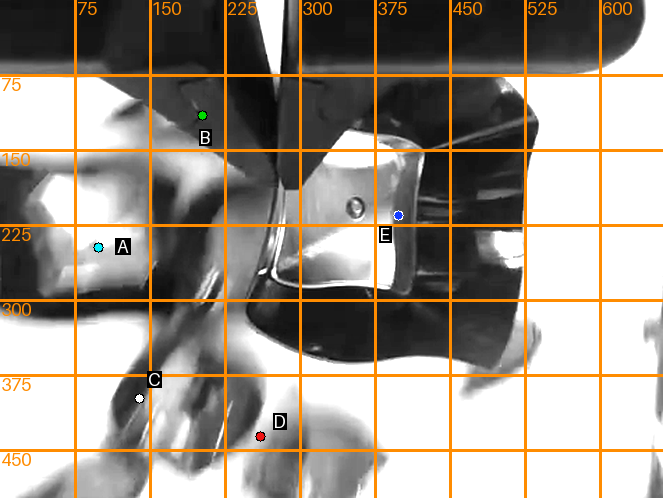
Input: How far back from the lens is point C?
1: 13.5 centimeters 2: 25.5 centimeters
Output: 2
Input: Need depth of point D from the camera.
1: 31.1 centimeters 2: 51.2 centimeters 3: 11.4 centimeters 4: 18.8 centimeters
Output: 1
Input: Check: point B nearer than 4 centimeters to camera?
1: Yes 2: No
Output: 2
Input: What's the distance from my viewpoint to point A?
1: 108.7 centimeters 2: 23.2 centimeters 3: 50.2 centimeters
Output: 2
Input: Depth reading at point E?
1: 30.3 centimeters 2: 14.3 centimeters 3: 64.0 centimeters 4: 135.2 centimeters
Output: 2
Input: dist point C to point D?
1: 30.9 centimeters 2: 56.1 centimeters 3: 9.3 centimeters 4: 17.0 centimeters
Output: 3
